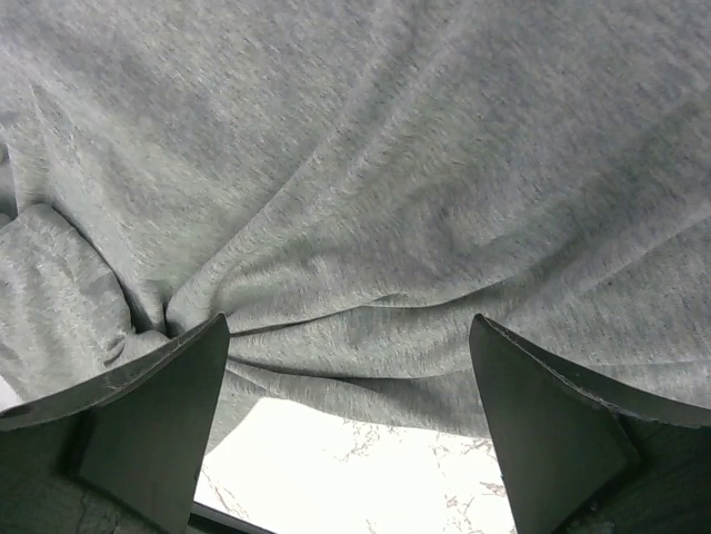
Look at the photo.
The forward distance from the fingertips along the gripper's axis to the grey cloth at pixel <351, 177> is 74 mm.
